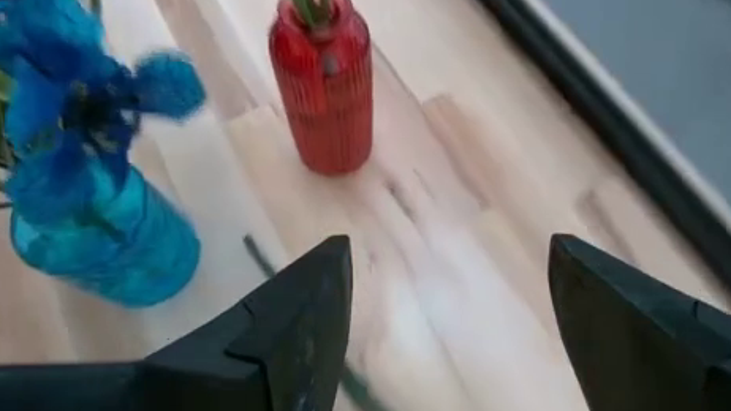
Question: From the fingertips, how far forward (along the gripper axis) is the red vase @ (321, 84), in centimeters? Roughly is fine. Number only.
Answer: 16

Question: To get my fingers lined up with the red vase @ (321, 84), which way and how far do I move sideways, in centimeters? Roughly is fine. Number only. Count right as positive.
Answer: -5

